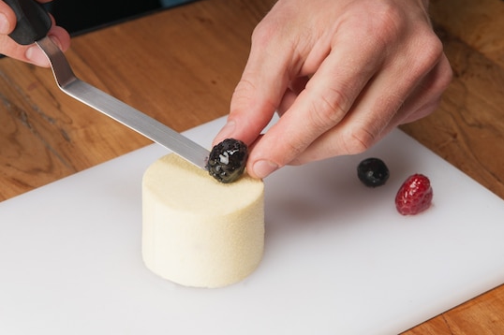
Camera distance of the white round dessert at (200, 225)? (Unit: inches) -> Its depth is about 25.9 inches.
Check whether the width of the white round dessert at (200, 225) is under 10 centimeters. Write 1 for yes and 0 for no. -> 1
